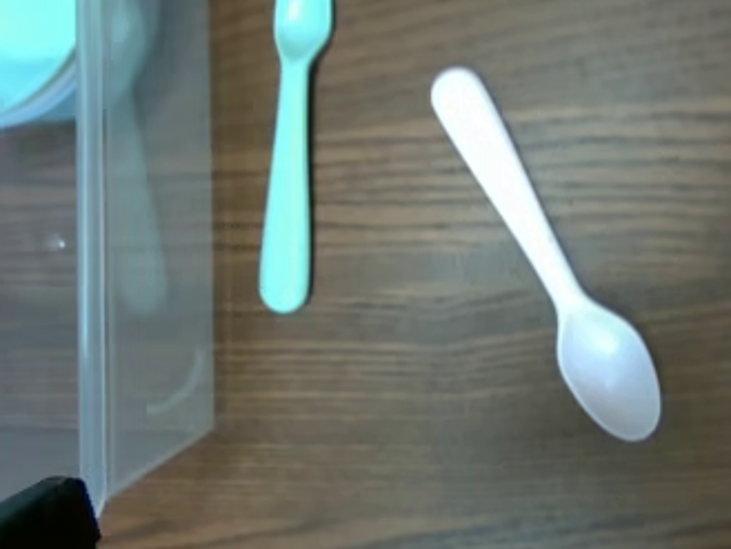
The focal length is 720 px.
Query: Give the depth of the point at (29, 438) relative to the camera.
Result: Roughly 34.6 cm from the viewpoint.
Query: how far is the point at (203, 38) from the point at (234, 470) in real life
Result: roughly 19.0 cm
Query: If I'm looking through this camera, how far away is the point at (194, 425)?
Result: Depth: 31.7 cm.
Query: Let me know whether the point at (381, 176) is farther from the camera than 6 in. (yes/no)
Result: Yes.
